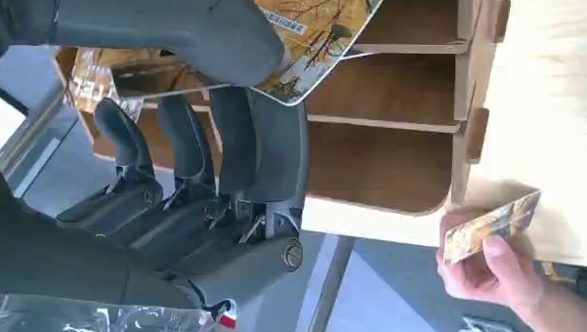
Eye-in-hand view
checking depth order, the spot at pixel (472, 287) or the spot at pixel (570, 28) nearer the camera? the spot at pixel (570, 28)
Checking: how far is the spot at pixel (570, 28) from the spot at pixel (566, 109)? about 65 mm
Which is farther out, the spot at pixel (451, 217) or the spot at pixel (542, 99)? the spot at pixel (451, 217)
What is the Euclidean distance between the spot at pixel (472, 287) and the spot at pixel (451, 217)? about 68 mm
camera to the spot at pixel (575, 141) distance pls about 289 mm
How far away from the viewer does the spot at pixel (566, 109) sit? about 268 mm
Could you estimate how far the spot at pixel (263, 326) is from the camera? about 1325 mm
